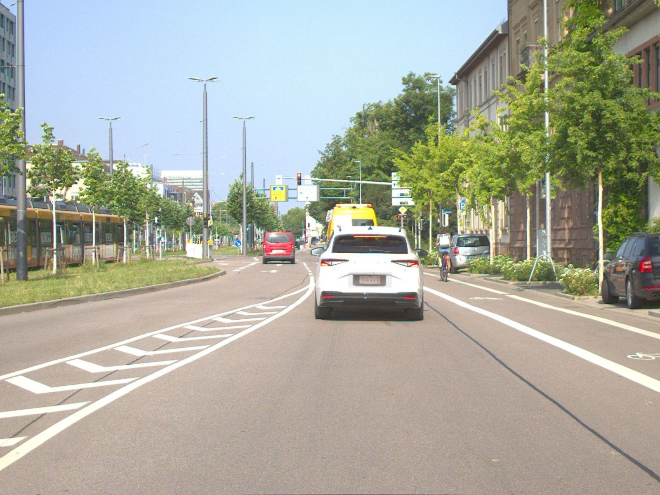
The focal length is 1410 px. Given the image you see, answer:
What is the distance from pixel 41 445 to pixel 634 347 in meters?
12.3

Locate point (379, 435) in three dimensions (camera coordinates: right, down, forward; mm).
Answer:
(385, 1457, 11018)

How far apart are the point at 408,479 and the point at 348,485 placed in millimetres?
483

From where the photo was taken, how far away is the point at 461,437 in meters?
11.0

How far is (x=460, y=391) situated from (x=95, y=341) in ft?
26.1

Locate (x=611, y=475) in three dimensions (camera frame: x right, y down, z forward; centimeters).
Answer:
(184, 148, 919)

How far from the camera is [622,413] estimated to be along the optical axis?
12.6 metres

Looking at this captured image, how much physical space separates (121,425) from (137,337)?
405 inches

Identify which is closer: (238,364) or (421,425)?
(421,425)

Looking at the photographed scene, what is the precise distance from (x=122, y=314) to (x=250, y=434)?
678 inches

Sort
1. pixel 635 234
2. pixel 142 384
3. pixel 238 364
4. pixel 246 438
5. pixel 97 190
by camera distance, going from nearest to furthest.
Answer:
1. pixel 246 438
2. pixel 142 384
3. pixel 238 364
4. pixel 635 234
5. pixel 97 190

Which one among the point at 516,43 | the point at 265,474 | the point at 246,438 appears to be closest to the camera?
the point at 265,474

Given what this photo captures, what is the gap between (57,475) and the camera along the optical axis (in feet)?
30.0

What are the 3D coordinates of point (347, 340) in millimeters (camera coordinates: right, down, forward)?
(275, 1401, 21575)

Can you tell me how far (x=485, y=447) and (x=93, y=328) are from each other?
14184 millimetres

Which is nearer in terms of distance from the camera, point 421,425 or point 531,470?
point 531,470

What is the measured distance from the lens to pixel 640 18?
44.4m

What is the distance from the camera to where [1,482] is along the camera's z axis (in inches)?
348

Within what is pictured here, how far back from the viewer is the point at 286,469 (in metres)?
9.34

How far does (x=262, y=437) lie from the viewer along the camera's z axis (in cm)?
1082

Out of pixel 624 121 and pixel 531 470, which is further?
pixel 624 121

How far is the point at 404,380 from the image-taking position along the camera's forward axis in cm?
1536

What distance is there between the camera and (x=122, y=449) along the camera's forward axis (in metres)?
10.3
